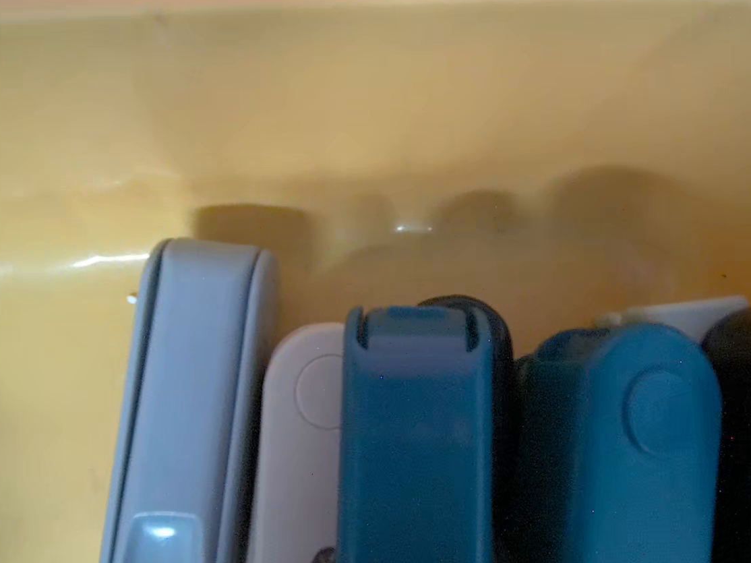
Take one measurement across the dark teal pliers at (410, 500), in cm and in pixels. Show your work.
Actual size ≈ 2.6 cm
Endpoints: (339, 498), (493, 504)
Size in pixels = sqrt((493 - 339)^2 + (504 - 498)^2) = 154 px
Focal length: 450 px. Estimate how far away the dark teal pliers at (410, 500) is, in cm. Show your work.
Depth = focal length * actual size / size in pixels = 450 * 2.6 / 154 = 7.6 cm
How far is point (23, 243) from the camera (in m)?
0.119
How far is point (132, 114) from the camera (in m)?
0.085
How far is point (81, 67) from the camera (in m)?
0.073
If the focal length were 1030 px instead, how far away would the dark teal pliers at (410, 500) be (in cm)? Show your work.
Depth = focal length * actual size / size in pixels = 1030 * 2.6 / 154 = 17.4 cm
